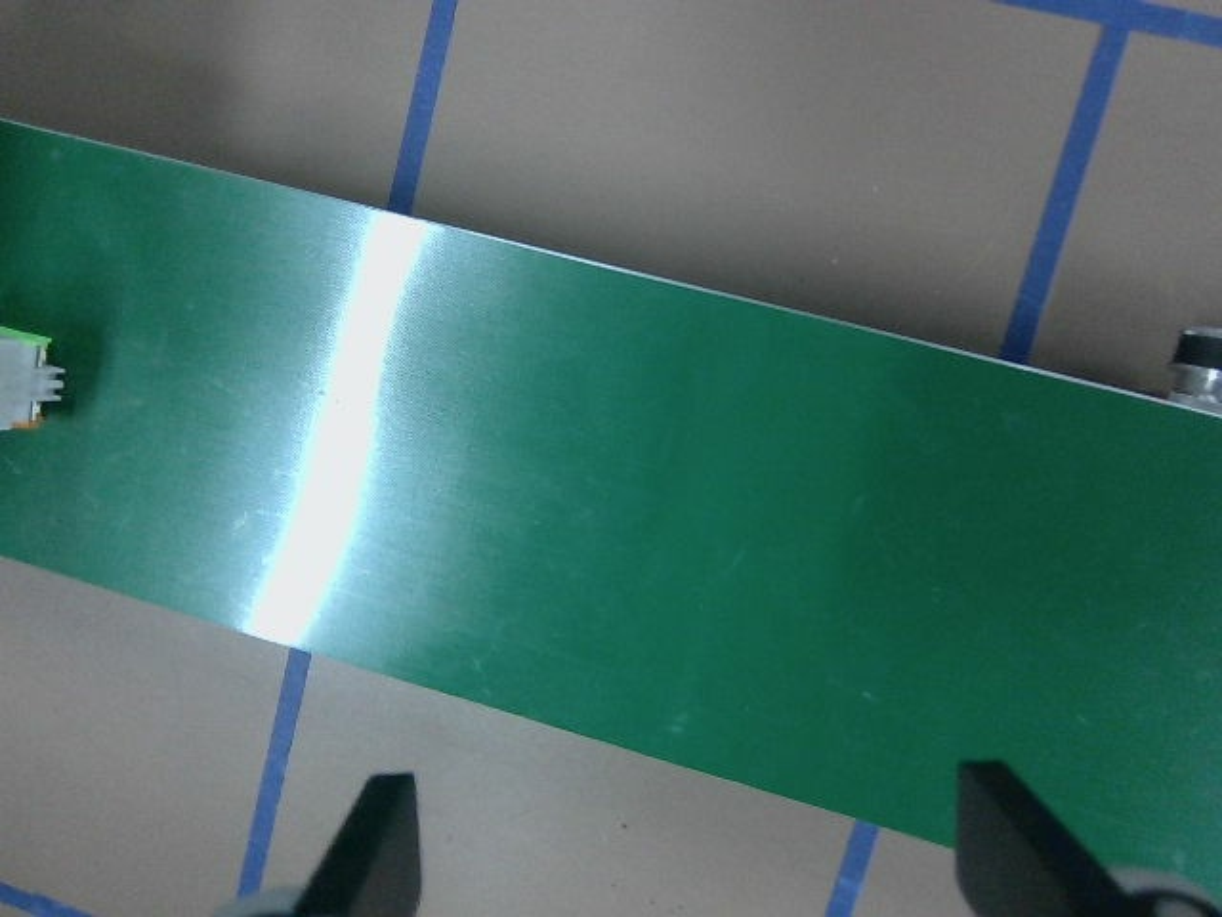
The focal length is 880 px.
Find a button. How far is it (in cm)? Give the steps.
Position in the image: (29, 384)
Edges: (32, 335), (32, 423)
Size in the image = 423 - 335 = 88 px
Real size ≈ 2.9 cm
Depth = focal length · real size / size in the image = 880 · 2.9 / 88 = 29.0 cm
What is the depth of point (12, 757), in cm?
40.3
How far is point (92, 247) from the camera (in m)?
0.298
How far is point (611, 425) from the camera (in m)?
0.280
